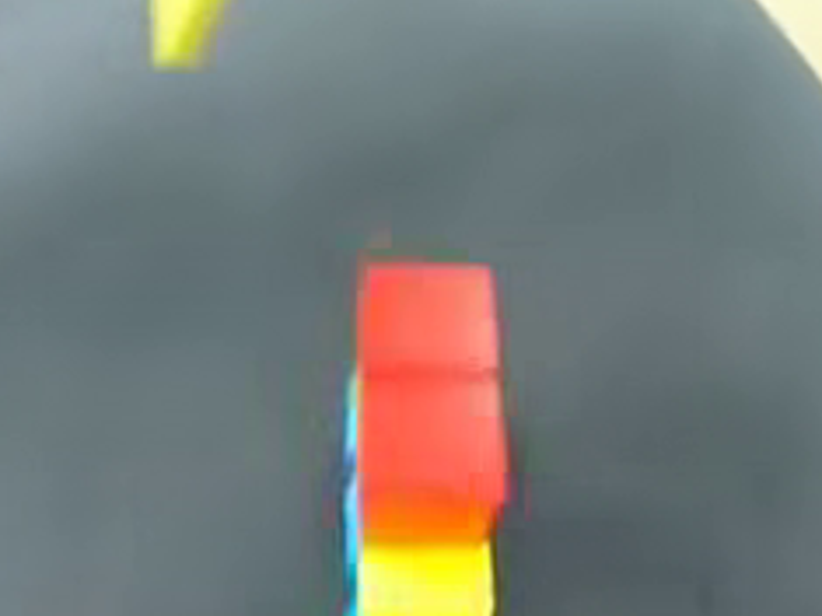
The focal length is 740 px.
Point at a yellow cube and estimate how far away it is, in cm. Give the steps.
Location: (424, 593)
Edges: (358, 596), (494, 596)
Size in pixels = 494 - 358 = 136 px
Physical size: about 3.1 cm
Distance from the camera = focal length * physical size / size in pixels = 740 * 3.1 / 136 = 16.9 cm
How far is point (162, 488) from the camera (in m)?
0.27
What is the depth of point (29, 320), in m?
0.31
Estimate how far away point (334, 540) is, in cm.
26.2
